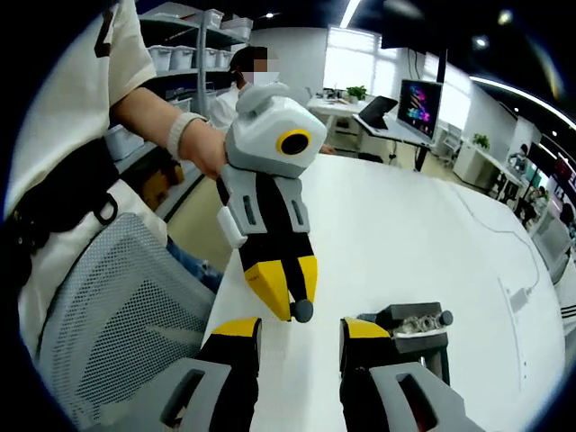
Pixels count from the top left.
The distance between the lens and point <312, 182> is 0.452 metres.
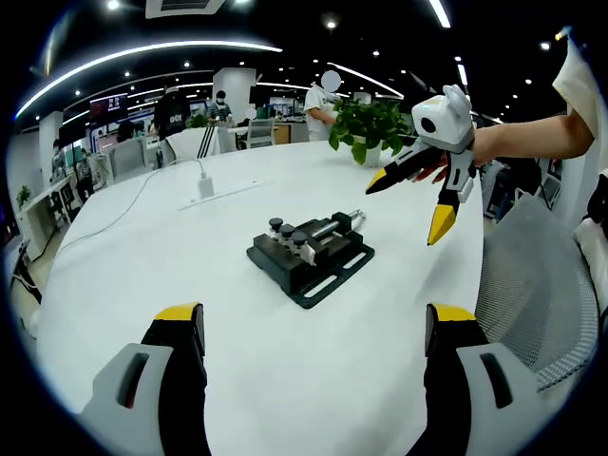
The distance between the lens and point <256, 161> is 0.820 metres.
